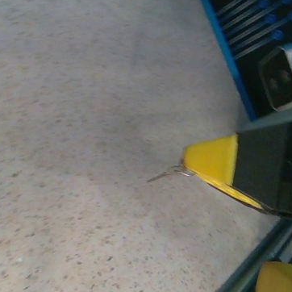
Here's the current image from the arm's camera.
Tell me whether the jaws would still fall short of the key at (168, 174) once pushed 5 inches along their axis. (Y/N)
Y
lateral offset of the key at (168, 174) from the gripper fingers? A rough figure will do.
Right: 7 centimeters
